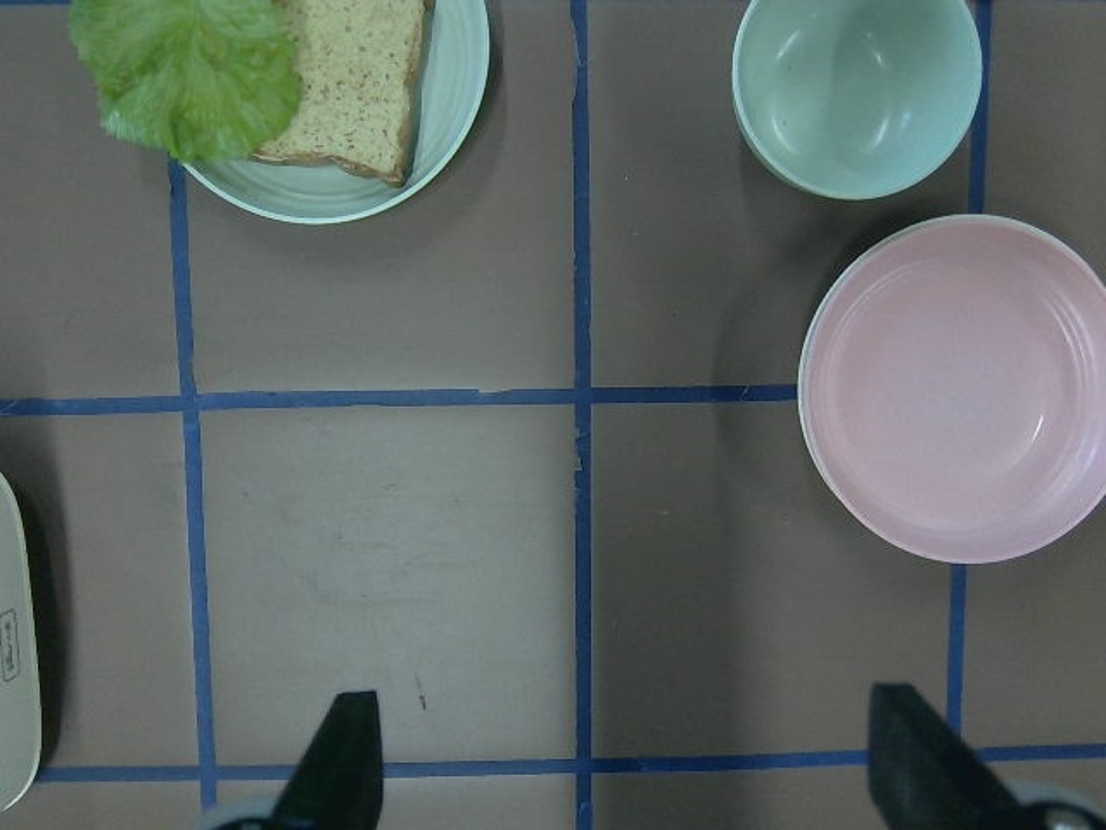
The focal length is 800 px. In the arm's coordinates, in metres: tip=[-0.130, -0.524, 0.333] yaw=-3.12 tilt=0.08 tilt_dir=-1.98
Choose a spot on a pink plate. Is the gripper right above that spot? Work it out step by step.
Pink plate: pixel (954, 379)
Going straight down, the gripper lands at: (564, 486)
Error right in the image ≈ 0.243 m
Error up in the image ≈ 0.063 m
Image right, in the arm's axes = (cos(yaw), sin(yaw)) = (cos(-3.12), sin(-3.12)) = (-1.000, -0.022)
Image up, in the arm's axes = (-sin(yaw), cos(yaw)) = (0.022, -1.000)
Move = error right × image right + error up × image up = 0.243 × (-1.000, -0.022) + 0.063 × (0.022, -1.000) = (-0.242, -0.068) m
Goal = tip + move = (-0.130, -0.524) + (-0.242, -0.068) = (-0.372, -0.592) m
Length of the move = √((-0.242)² + (-0.068)²) = 0.251 m
Lined up (within 0.02 m)? 0.251 ≥ 0.02, so no
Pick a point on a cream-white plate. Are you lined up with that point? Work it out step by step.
Cream-white plate: pixel (289, 194)
Going straight down, the gripper lands at: (564, 486)
Error right in the image ≈ -0.160 m
Error up in the image ≈ 0.180 m
Image right, in the arm's axes = (cos(yaw), sin(yaw)) = (cos(-3.12), sin(-3.12)) = (-1.000, -0.022)
Image up, in the arm's axes = (-sin(yaw), cos(yaw)) = (0.022, -1.000)
Move = error right × image right + error up × image up = -0.160 × (-1.000, -0.022) + 0.180 × (0.022, -1.000) = (0.164, -0.176) m
Goal = tip + move = (-0.130, -0.524) + (0.164, -0.176) = (0.034, -0.700) m
Length of the move = √(0.164² + (-0.176)²) = 0.241 m
Lined up (within 0.02 m)? 0.241 ≥ 0.02, so no
